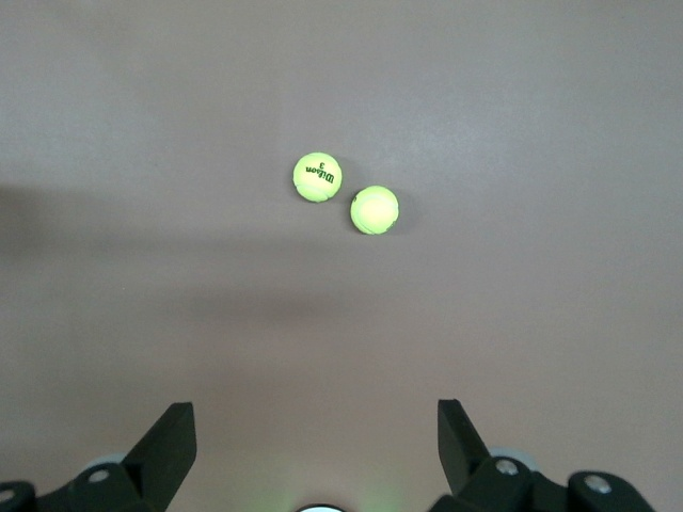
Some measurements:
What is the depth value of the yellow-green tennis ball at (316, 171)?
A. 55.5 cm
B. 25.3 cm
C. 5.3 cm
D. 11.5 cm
A

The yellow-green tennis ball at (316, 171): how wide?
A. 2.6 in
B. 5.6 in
A

